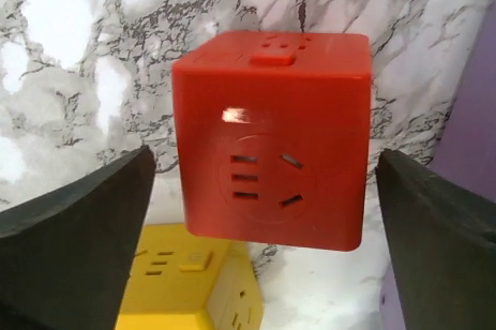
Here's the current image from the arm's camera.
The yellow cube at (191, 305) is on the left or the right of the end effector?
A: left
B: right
A
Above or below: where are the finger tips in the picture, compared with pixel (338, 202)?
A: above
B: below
A
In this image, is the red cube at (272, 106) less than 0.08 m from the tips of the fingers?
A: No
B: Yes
B
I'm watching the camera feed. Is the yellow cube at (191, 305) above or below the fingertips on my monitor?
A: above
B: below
B
